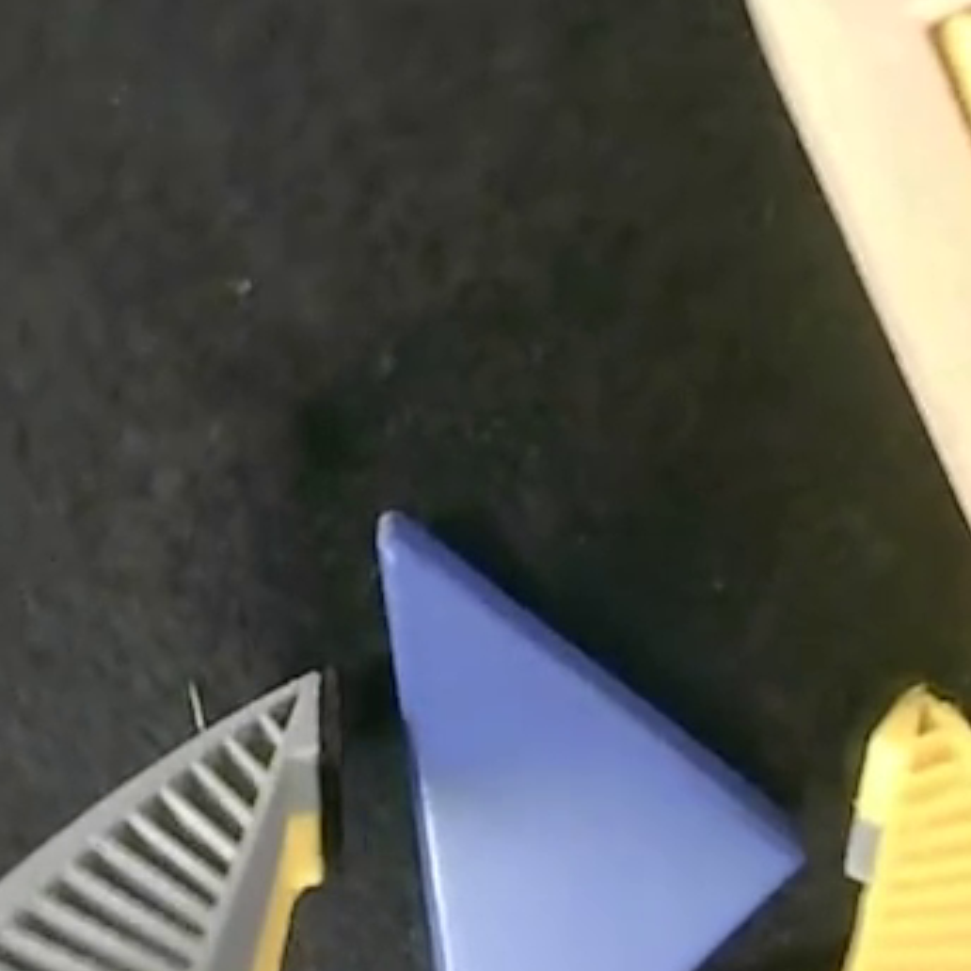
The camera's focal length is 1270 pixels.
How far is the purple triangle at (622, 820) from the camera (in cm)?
12.2
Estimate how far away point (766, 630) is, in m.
0.120
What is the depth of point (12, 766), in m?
0.140
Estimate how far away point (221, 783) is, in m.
0.109
